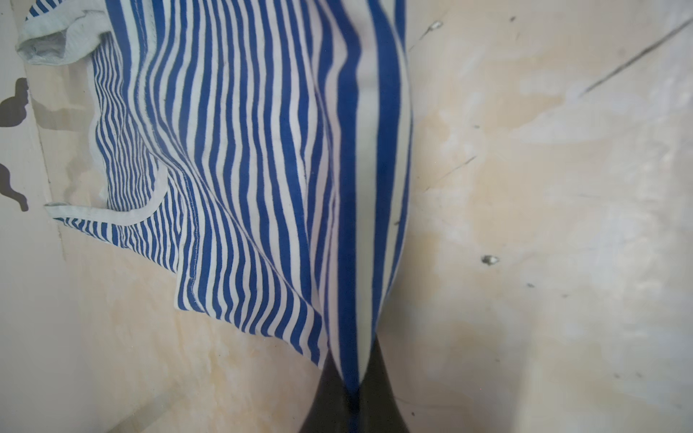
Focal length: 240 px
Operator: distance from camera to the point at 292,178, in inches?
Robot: That's 4.7in.
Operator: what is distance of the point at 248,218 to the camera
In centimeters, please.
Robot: The camera is 14.1cm from the point at 248,218.
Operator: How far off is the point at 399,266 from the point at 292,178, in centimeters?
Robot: It comes to 6.4cm.
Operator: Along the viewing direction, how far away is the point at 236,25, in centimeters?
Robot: It's roughly 12.1cm from the lens.
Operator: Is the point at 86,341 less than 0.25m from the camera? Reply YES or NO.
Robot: NO
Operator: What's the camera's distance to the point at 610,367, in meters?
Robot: 0.072m from the camera.
